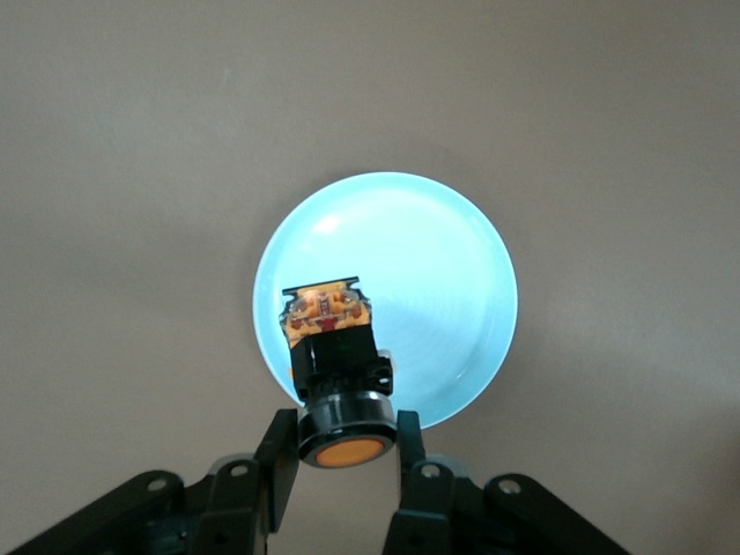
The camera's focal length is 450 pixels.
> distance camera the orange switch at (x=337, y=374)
roughly 15.2 cm
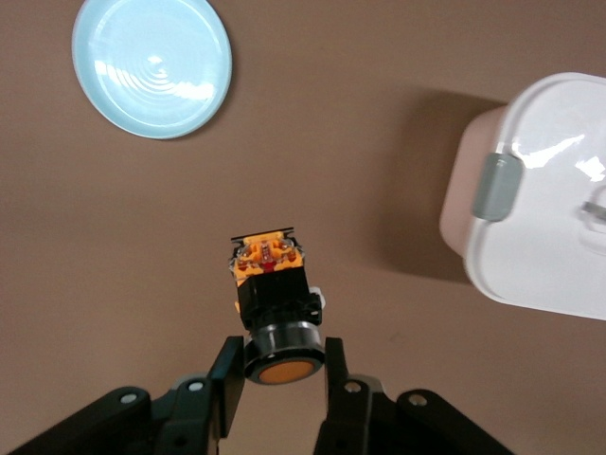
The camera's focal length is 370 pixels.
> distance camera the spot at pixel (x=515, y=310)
roughly 56.6 cm
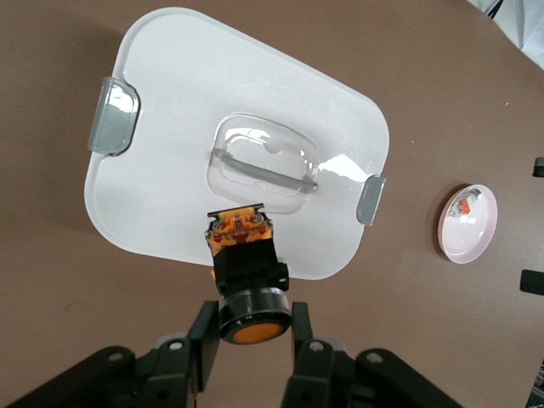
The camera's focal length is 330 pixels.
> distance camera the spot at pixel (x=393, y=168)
roughly 63.1 cm
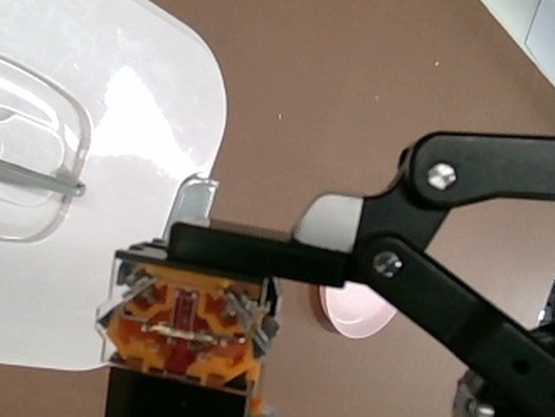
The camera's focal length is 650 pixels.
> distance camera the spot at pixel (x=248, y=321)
roughly 11.5 cm
